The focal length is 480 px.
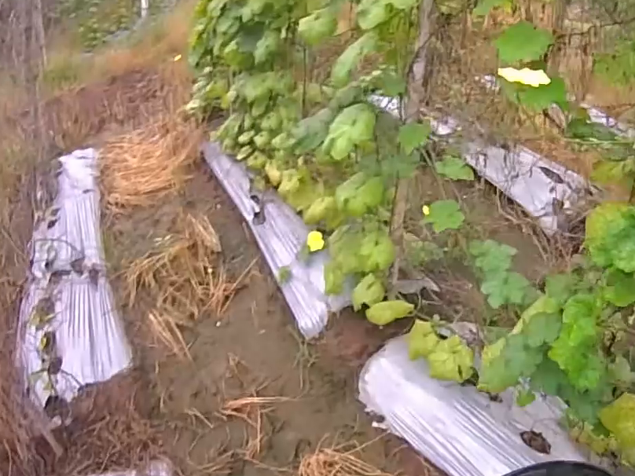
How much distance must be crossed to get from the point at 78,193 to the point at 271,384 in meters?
2.21

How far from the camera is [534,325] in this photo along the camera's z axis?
975mm

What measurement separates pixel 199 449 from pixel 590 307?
1.38 meters

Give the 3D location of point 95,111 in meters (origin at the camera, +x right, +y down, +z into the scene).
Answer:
(-2.468, -1.417, 4.745)

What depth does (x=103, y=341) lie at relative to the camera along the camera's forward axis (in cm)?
199.7

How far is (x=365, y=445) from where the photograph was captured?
149.7 centimetres

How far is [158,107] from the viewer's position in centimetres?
423.0

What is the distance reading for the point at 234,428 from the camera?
1657 millimetres

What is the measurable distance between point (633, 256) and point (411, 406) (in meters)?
1.06

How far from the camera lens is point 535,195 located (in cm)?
264.4

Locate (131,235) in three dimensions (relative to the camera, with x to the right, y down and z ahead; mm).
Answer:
(-1083, -50, 2651)

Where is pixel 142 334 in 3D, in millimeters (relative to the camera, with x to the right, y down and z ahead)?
(-838, 408, 2130)

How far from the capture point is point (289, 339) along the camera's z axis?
1951mm

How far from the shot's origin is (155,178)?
126.52 inches

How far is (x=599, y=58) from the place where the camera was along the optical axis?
79.5cm

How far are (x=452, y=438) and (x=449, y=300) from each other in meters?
0.55
